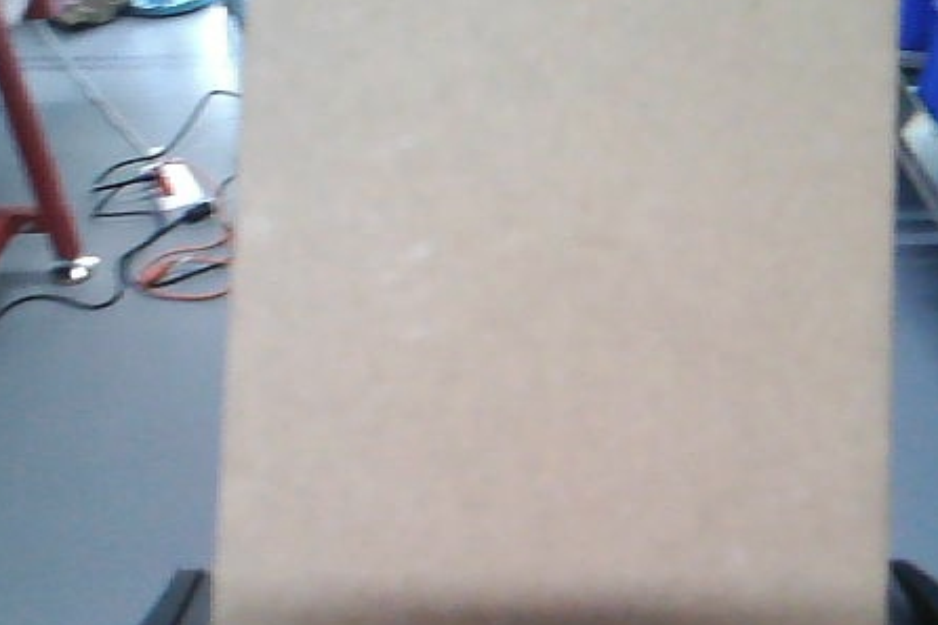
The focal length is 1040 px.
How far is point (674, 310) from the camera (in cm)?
7.8
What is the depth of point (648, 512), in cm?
7.6
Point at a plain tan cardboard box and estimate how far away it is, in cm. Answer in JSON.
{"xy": [552, 365], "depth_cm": 7.7}
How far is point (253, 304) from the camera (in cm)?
7.8
